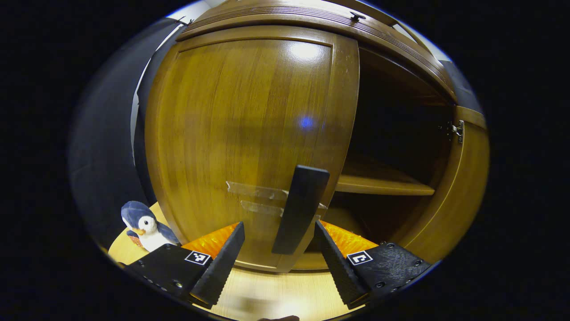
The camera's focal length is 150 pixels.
more distant: point 255,258 or point 318,116:
point 255,258
point 300,123 range from camera:
136 millimeters
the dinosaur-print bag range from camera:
dinosaur-print bag not visible
shelf pixel:
383,185
